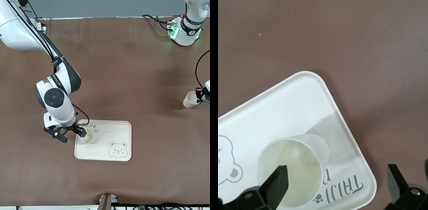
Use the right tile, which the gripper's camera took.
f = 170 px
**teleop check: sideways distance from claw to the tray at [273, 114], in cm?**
Roughly 10.7cm to the left.

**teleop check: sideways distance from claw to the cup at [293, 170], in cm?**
Roughly 6.7cm to the left.

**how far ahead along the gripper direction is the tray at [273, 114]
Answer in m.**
The tray at [273, 114]: 0.109m.

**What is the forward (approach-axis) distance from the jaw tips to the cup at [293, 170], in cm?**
Roughly 7.2cm.

